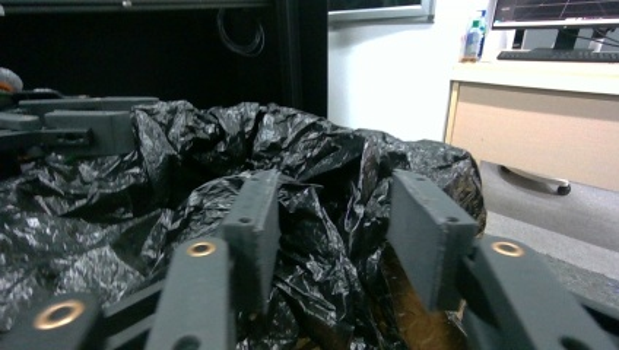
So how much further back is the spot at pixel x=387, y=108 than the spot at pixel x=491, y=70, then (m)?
0.39 m.

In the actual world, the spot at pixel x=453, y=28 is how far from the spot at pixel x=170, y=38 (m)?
1.17 m.

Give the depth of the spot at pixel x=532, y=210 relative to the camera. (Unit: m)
1.59 m.

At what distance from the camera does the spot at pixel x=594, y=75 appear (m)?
1.09 m.

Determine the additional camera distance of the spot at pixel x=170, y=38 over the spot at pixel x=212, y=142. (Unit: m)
1.09 m.

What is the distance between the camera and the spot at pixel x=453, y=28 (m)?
1.30 m.

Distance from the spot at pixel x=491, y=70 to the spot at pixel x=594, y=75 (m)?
0.32 m.

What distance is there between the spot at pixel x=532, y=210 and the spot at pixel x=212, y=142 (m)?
1.83 m.

